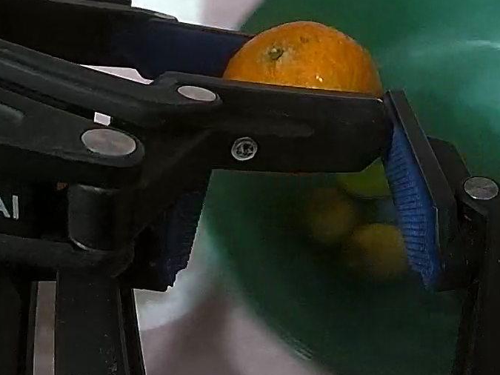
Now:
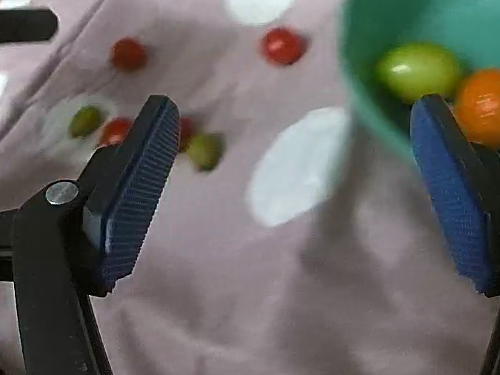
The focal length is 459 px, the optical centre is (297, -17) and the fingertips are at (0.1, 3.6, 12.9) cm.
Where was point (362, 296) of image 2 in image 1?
out of view
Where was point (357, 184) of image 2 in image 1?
[224, 301]
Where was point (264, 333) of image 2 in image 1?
out of view
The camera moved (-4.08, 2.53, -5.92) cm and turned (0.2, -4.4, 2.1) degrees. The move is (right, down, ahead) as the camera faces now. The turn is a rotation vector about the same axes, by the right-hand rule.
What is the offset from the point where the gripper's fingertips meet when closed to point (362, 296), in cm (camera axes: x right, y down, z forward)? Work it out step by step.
Same point in image 1: out of view, so can't triangulate
Depth ≈ 17.2 cm
Right of the camera ≈ 3.0 cm
Down from the camera ≈ 14.2 cm
Offset = (right, down, depth) - fingertips = (3.0, 14.2, 17.2) - (0.1, 3.6, 12.9) = (2.9, 10.6, 4.3) cm
Between the fingers? no
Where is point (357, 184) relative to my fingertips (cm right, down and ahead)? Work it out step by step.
Same point in image 1: (224, 301)
Lens distortion: too large to triangulate
Depth ≈ 21.8 cm
Right of the camera ≈ 3.1 cm
Down from the camera ≈ 10.3 cm
Offset = (right, down, depth) - fingertips = (3.1, 10.3, 21.8) - (0.1, 3.6, 12.9) = (3.0, 6.7, 8.9) cm
Between the fingers? no
